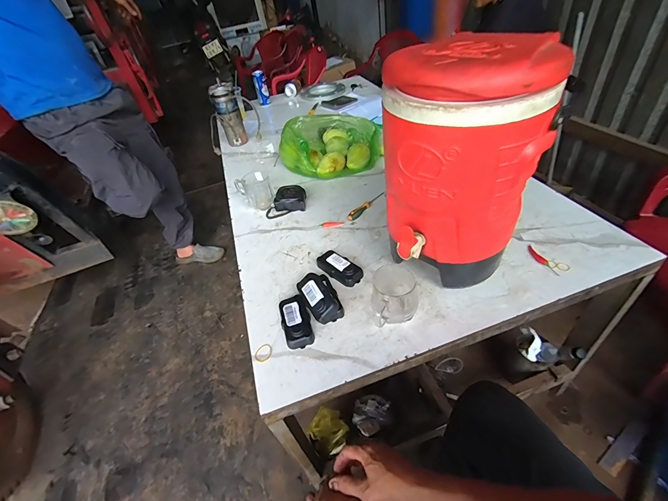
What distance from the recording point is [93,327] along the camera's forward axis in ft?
4.67

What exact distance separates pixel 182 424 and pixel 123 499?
22.6cm

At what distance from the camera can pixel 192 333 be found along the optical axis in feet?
4.38

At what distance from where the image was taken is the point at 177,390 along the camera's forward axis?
1166mm

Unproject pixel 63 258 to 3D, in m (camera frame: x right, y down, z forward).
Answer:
(-1.058, 0.032, 1.248)

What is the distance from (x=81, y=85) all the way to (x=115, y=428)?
1.16m

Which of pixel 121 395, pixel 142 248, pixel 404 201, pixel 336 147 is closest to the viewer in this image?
pixel 404 201

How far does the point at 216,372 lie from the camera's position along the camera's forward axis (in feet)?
3.92

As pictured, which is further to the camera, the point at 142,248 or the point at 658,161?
the point at 142,248

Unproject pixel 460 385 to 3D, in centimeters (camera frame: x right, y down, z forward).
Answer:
(42.2, 45.1, 106.3)

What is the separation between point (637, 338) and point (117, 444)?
1600 mm

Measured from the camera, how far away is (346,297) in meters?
0.63

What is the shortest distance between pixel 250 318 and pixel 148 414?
0.81 m

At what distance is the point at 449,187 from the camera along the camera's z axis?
45.0 centimetres

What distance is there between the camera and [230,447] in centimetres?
99.9

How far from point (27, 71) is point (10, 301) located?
1.14 metres

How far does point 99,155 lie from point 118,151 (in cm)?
5.7

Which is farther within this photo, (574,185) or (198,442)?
(574,185)

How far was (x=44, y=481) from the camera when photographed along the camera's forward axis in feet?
3.26

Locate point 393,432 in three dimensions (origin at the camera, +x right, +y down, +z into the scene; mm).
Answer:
(158, 484, 847)

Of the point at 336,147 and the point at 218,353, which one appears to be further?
the point at 218,353

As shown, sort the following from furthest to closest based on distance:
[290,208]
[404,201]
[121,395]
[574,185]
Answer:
[574,185], [121,395], [290,208], [404,201]

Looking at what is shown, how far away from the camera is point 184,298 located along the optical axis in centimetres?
148.1
